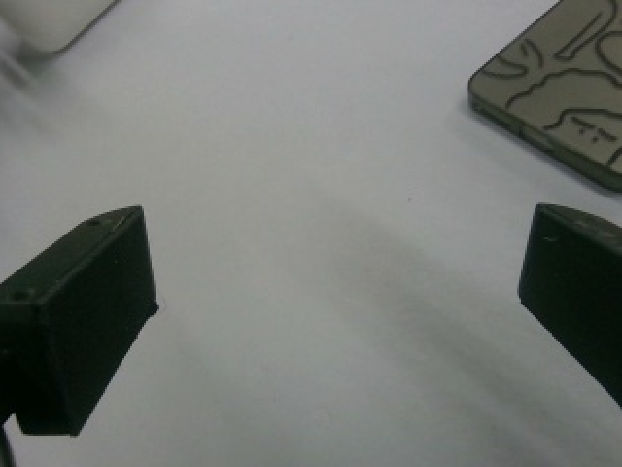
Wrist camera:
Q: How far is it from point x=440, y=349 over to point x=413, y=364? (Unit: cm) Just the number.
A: 1.0
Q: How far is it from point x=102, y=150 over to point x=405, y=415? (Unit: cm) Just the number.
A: 22.8
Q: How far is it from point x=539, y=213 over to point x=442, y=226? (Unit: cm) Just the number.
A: 7.4
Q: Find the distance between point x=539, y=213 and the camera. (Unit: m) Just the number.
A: 0.089
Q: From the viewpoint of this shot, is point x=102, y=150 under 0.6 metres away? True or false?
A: true
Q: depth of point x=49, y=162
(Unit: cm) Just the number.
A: 27.0
